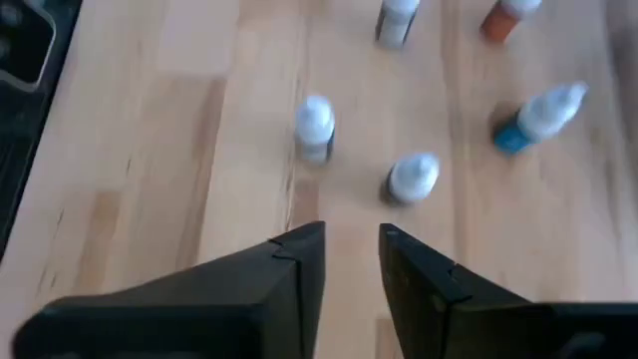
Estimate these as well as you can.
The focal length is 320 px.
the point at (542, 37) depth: 18.5 cm
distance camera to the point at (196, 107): 17.2 cm
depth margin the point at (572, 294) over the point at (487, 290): 8.7 cm
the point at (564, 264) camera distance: 15.3 cm
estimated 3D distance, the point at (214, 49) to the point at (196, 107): 3.6 cm
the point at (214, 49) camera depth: 18.1 cm
